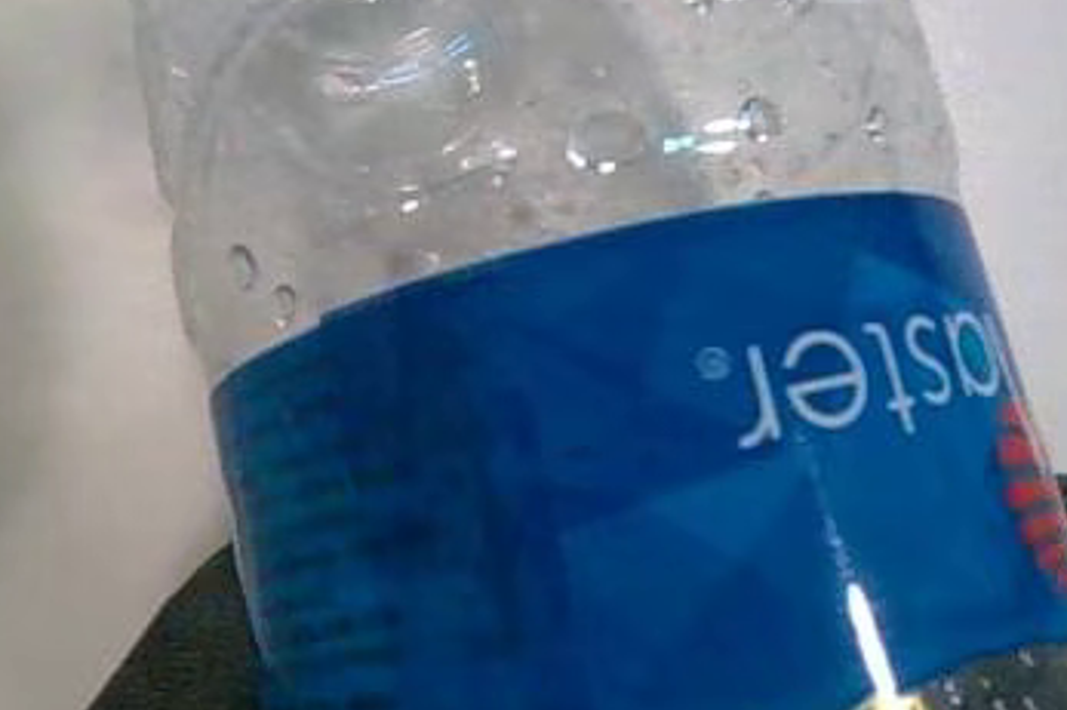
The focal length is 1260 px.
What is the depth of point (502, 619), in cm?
6.3
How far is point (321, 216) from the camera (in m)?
0.073
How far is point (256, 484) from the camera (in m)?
0.073
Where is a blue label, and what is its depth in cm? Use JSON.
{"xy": [613, 514], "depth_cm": 6.2}
